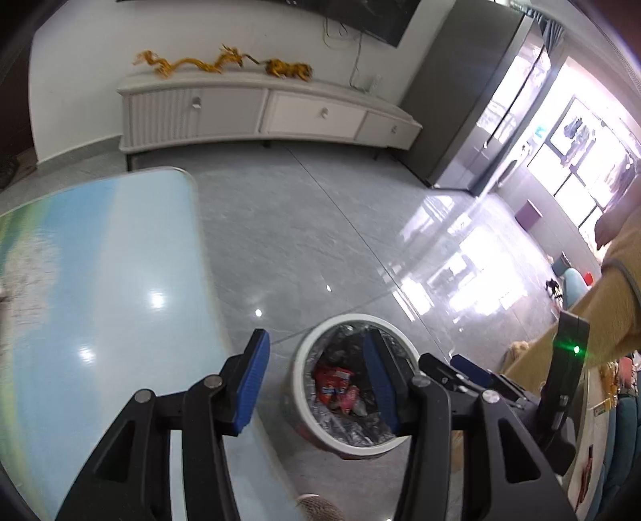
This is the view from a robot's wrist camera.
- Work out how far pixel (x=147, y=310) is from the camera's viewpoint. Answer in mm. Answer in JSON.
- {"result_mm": 132}
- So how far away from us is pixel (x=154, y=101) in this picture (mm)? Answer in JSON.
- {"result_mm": 596}
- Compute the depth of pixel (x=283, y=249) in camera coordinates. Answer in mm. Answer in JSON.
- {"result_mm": 825}
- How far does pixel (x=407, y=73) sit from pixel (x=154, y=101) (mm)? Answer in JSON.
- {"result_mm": 1689}
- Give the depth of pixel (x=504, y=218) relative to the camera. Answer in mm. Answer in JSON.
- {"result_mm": 2272}
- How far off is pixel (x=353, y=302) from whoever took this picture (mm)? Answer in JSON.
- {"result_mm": 793}
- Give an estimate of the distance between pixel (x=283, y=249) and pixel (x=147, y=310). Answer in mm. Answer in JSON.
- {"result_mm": 700}
